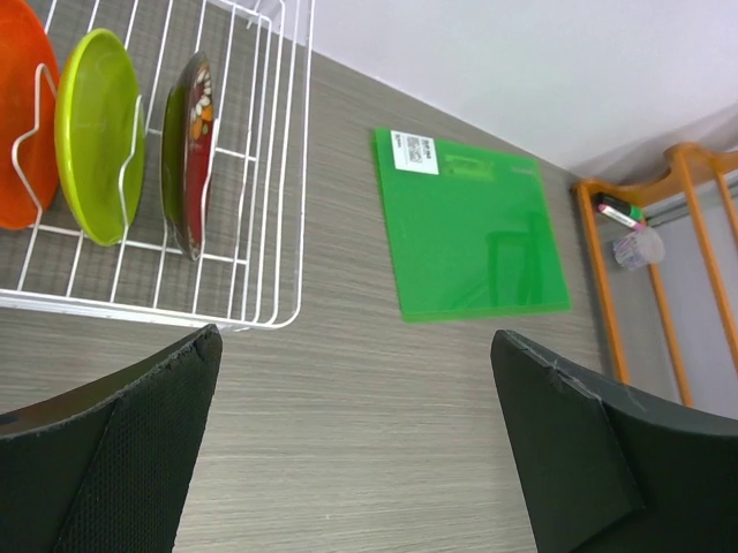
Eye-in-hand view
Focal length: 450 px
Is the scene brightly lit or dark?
Fairly brightly lit.
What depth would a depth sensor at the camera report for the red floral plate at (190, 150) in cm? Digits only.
30.7
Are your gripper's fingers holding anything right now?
No, nothing.
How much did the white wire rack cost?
I can't tell the rack's price from a photo.
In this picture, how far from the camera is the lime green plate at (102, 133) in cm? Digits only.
32.3
